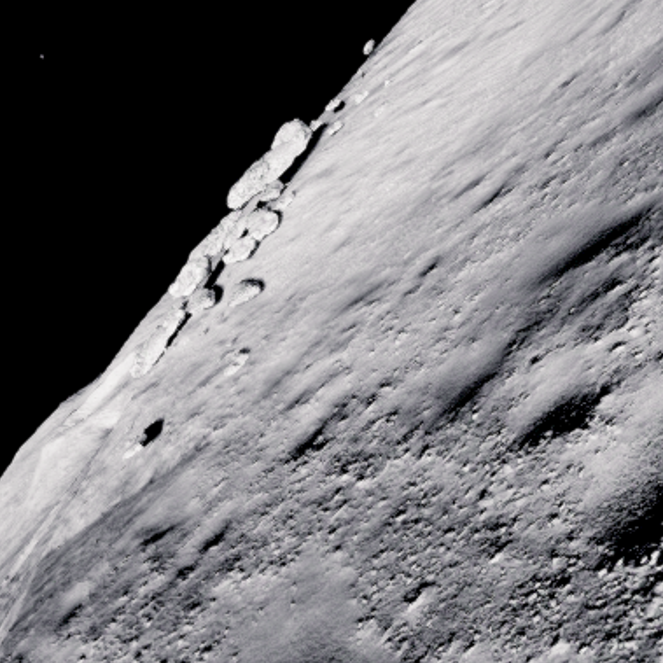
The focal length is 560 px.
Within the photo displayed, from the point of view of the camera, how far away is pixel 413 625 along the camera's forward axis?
304 cm

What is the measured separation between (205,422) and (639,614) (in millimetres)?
7704

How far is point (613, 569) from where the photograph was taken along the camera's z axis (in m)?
2.38

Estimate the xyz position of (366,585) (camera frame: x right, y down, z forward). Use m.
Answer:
(0.24, 1.73, 3.65)

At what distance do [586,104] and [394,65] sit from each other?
37.9 feet

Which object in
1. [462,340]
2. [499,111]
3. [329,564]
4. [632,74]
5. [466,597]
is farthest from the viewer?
[499,111]

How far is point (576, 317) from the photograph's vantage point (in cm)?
406

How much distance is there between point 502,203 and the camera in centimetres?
712

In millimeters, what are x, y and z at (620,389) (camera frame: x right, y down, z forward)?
(1761, 345, 3169)

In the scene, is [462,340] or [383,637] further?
[462,340]

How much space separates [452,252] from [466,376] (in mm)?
2787

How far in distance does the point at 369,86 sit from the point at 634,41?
451 inches

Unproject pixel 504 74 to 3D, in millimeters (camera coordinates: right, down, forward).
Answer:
(3578, -5170, 11589)

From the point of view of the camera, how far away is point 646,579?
7.28 ft

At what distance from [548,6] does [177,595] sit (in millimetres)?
13548

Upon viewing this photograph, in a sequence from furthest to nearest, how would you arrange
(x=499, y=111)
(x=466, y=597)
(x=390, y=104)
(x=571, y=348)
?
(x=390, y=104) > (x=499, y=111) > (x=571, y=348) > (x=466, y=597)

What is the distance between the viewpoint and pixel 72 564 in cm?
895

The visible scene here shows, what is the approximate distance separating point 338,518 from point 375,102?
46.7 feet

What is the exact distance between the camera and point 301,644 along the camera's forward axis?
3.65 metres

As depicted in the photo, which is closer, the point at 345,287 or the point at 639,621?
the point at 639,621

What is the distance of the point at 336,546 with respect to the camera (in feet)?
14.1

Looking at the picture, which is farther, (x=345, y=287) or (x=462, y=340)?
(x=345, y=287)

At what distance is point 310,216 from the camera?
13377 millimetres
